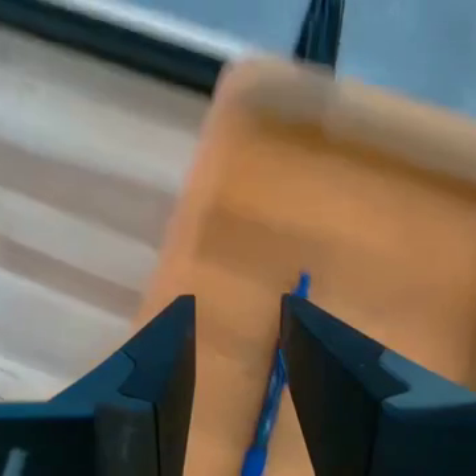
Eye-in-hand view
[request] Find the offset of the blue pen located at (274, 377) from the fingertip point, expressed in the gripper frame. Report lengths in cm. Return JSON. Count right and down and forward as positive.
[reply] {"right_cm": 2.8, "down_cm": 9.8, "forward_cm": 9.8}
